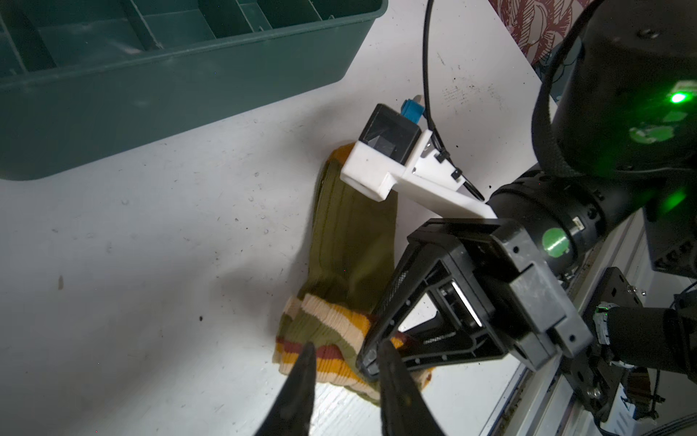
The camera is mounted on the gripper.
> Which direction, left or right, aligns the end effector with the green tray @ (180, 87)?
left
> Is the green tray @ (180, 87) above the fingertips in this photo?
yes
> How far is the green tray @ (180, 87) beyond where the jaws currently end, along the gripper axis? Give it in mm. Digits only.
111
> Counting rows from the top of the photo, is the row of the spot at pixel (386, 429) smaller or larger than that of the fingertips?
larger
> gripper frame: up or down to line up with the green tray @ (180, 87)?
up
